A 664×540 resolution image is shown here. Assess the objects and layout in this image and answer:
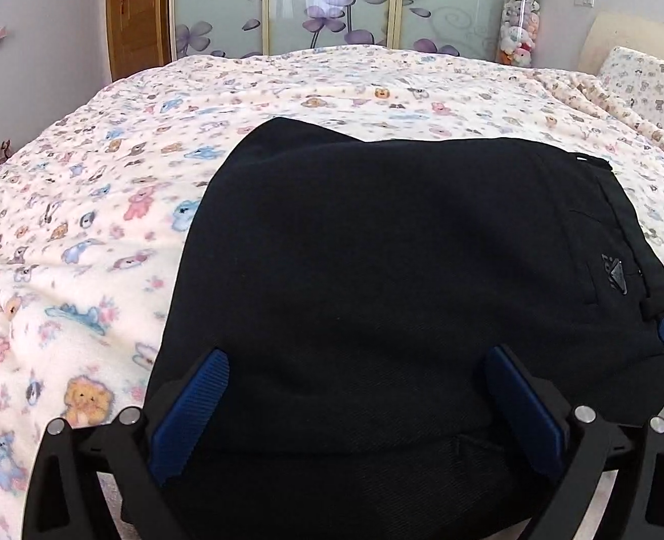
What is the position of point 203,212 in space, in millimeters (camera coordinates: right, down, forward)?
(-70, -30, 155)

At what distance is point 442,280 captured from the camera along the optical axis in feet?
0.403

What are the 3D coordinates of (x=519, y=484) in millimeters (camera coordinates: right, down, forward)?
(59, 72, 70)

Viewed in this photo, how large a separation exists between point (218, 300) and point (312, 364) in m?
0.048

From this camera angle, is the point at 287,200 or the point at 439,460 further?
the point at 287,200

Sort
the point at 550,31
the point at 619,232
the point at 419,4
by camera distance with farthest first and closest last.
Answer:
the point at 419,4 > the point at 550,31 > the point at 619,232

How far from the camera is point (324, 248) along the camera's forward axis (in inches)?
5.24

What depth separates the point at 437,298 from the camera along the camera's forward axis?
0.119 meters

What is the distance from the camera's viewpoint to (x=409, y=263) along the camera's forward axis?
12.7 centimetres

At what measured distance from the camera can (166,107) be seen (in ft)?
1.520

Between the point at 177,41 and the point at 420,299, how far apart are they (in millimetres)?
2542

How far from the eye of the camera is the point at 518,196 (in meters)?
0.144

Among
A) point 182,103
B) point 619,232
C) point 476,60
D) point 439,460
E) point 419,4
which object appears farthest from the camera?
point 419,4

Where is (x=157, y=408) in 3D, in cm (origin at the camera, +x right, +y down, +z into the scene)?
(-5.1, 3.9, 7.2)

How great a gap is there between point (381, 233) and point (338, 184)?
35mm

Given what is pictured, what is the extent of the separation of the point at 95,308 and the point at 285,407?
0.141 m

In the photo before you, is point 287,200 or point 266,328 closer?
point 266,328

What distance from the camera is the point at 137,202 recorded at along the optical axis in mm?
218

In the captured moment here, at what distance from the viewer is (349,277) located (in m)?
0.125

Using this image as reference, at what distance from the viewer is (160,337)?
0.139 meters

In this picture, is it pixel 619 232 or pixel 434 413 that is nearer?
pixel 434 413

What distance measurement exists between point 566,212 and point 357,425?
16.2 centimetres

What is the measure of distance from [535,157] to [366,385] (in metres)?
0.179
